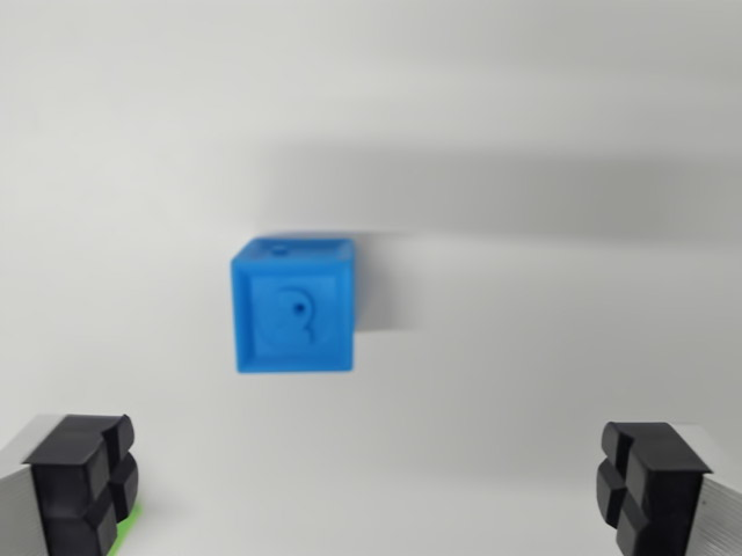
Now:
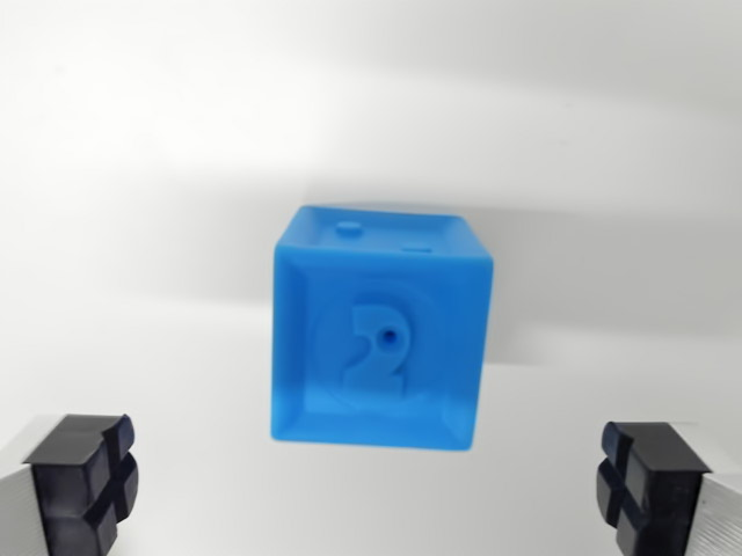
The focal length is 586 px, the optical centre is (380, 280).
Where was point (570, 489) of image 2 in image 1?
[441, 409]
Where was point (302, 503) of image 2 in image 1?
[268, 432]
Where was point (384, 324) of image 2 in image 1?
[297, 302]
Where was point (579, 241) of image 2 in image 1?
[423, 249]
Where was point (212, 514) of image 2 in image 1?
[210, 444]
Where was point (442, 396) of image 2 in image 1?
[333, 341]
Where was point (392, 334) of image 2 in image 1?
[302, 307]
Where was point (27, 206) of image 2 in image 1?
[85, 251]
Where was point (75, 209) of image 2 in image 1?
[115, 251]
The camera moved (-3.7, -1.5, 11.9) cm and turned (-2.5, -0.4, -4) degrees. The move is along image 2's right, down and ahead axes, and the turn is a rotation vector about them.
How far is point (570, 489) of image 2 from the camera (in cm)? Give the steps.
Match in image 1: (441, 409)
Lens distortion: small
Corrected for the turn = (441, 409) rotated by (2.5, 0.4, 4) degrees = (436, 387)
Disparity in x = 436 - 570 = -134 px
Pixels from centre = 436 - 380 = 56 px
Depth = (focal length * move right - pixels from centre * move ahead) / disparity = (586 * (-3.7) - 56 * 11.9) / (-134) = (-2168.2 - 666.4) / (-134) = -2834.6 / (-134) = 21.2 cm
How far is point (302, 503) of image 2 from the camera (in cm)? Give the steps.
Match in image 1: (268, 432)
Lens distortion: small
Corrected for the turn = (268, 432) rotated by (2.5, 0.4, 4) degrees = (264, 397)
Disparity in y = 397 - 503 = -106 px
Pixels from centre = 397 - 280 = 117 px
Depth = (focal length * move down - pixels from centre * move ahead) / disparity = (586 * (-1.5) - 117 * 11.9) / (-106) = (-879 - 1392.3) / (-106) = -2271.3 / (-106) = 21.4 cm
